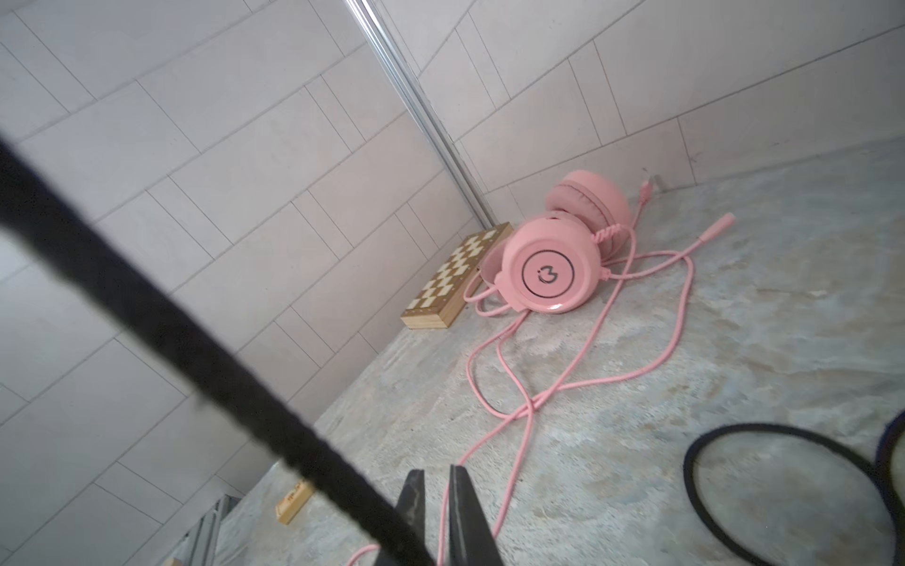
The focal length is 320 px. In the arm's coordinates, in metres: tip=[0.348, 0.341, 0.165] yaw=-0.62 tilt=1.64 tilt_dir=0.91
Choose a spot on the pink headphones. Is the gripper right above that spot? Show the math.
Pink headphones: at (550, 265)
Going straight down, the gripper lands: below the picture
Offset right in the picture ≈ 0.095 m
Offset up in the picture ≈ 0.247 m
Picture right, in the arm's axes = (cos(yaw), sin(yaw)) = (cos(-0.62), sin(-0.62)) = (0.814, -0.581)
Picture up, in the arm's axes = (-sin(yaw), cos(yaw)) = (0.581, 0.814)
Move = offset right × picture right + offset up × picture up = 0.095 × (0.814, -0.581) + 0.247 × (0.581, 0.814) = (0.221, 0.146) m
Goal = tip + move = (0.348, 0.341) + (0.221, 0.146) = (0.569, 0.487) m
Distance to move = √(0.221² + 0.146²) = 0.265 m
Lined up (within 0.02 m)? 0.265 ≥ 0.02, so no
